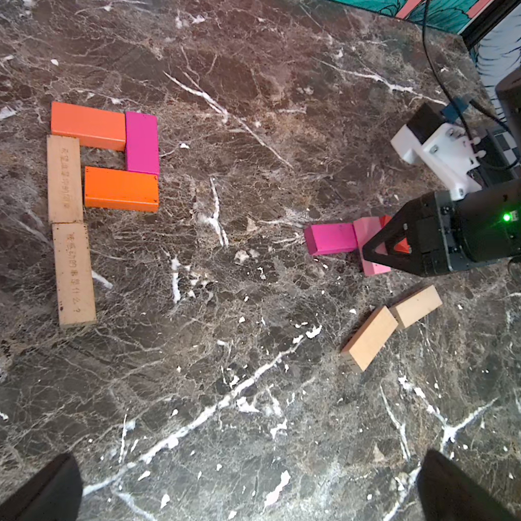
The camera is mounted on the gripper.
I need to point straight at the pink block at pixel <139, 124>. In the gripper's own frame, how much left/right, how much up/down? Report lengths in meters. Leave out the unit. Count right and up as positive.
(-0.100, 0.057)

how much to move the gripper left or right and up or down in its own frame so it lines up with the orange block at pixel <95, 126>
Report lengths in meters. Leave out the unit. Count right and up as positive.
(-0.133, 0.058)

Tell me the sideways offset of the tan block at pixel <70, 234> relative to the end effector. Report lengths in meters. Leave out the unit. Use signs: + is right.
-0.136

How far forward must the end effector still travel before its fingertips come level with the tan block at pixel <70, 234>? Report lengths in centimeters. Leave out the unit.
19.2

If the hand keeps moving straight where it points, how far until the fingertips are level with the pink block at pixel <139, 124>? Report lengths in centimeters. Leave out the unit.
28.7

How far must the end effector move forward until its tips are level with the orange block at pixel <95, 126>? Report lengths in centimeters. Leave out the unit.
26.5

